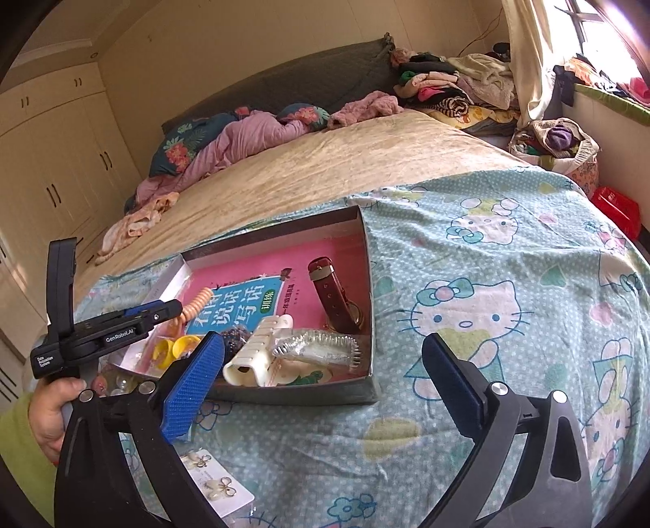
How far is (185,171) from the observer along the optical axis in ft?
4.17

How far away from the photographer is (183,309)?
0.865 ft

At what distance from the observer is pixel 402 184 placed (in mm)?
408

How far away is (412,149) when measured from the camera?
1.894ft

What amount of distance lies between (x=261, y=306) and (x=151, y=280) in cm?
31.8

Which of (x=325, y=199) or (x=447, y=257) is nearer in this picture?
(x=447, y=257)

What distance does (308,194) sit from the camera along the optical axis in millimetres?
500

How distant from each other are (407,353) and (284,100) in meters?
1.98

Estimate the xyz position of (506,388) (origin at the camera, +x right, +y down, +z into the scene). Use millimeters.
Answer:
(63, 42, 61)

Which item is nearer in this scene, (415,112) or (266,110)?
(415,112)

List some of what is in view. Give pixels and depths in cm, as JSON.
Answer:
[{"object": "sheet", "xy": [487, 304], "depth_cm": 16.8}]

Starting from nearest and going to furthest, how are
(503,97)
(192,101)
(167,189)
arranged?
(503,97), (167,189), (192,101)

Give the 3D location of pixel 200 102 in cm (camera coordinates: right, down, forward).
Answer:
(-112.6, -150.2, 171.7)

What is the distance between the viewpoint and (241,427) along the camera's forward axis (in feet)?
0.51

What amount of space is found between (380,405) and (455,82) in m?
1.67

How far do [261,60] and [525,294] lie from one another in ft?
7.79

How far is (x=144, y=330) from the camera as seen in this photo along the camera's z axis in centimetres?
16.2

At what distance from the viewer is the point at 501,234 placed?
0.759ft
